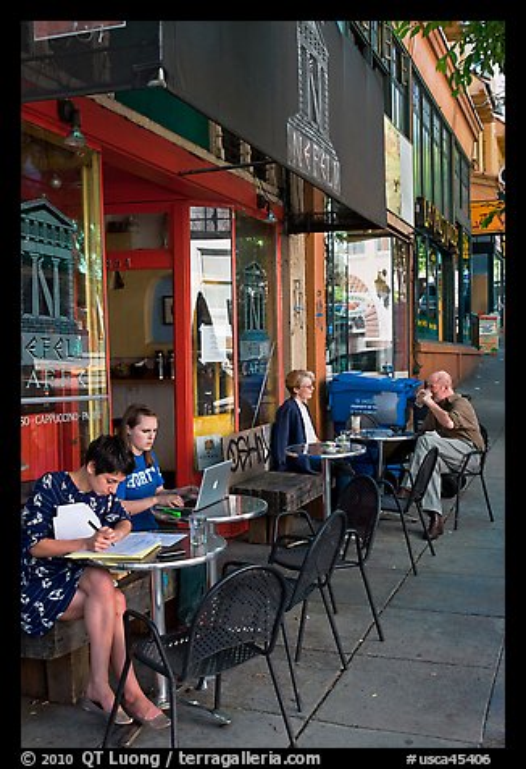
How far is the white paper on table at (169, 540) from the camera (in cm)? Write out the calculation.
Edges: (152, 533), (186, 533)
True size: about 16.1 cm
Size in pixels = 186 - 152 = 34 px
Focal length: about 860 px
Distance from the camera = focal length * true size / size in pixels = 860 * 16.1 / 34 = 407.2 cm
